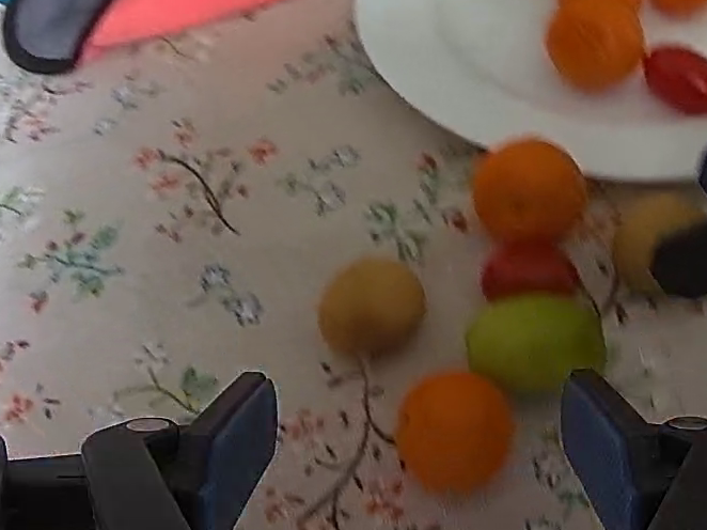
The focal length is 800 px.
| the white plate depth from viewpoint (centimeters) | 30 |
| the tomato at 689,82 depth from viewpoint (centimeters) | 25 |
| the orange at 458,420 depth from viewpoint (centimeters) | 18 |
